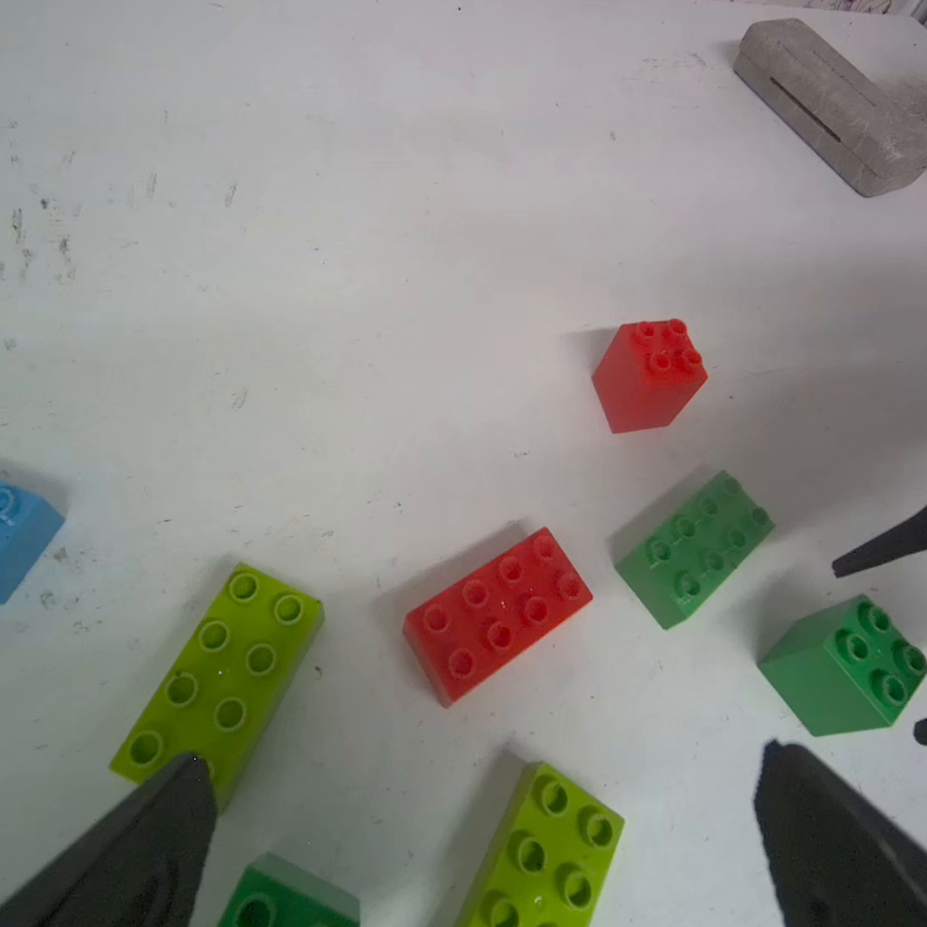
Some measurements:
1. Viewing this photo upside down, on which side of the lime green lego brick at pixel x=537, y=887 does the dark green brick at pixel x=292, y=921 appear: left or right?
Right.
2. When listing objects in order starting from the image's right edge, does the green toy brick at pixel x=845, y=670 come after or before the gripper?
Before.
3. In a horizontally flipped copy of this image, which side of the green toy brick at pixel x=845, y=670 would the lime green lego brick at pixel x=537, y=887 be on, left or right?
Right.
